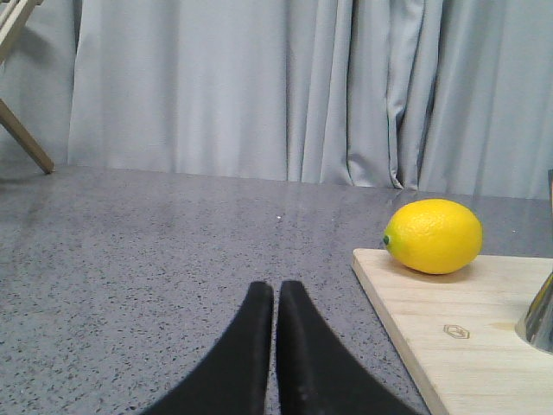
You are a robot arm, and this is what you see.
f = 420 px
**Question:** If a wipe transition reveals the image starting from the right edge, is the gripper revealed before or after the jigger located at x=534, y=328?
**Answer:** after

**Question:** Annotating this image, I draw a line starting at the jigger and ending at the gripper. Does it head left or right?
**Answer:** left

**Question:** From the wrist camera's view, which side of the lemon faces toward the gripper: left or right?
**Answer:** left

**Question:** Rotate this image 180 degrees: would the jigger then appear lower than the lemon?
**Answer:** no

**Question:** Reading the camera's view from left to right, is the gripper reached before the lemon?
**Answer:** yes

